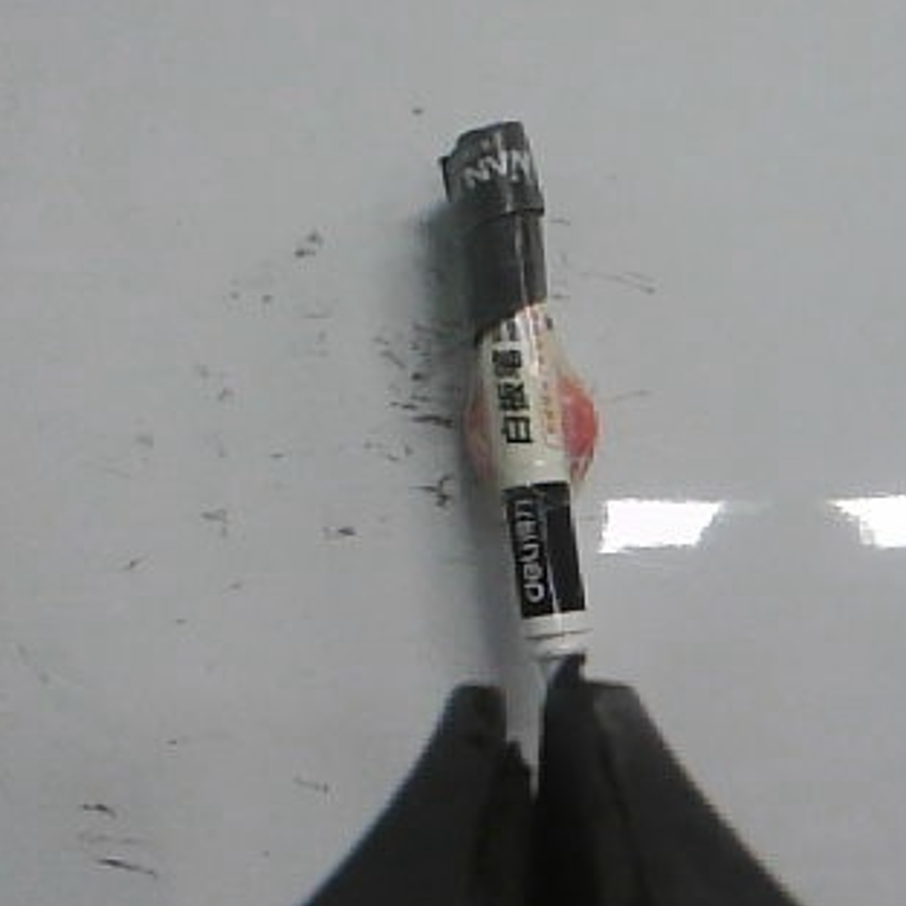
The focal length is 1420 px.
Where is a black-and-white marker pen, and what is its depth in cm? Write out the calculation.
Position in the image: (531, 426)
Edges: (468, 406), (578, 379)
Apparent span = √((578 - 468)² + (406 - 379)²) = 113 px
True span ≈ 2.5 cm
Distance from the camera = focal length · true span / apparent span = 1420 · 2.5 / 113 = 31.4 cm
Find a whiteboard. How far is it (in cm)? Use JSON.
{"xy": [62, 597], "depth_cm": 32.3}
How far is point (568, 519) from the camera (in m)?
0.304
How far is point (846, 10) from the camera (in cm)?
34.2
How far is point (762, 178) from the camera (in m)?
0.337
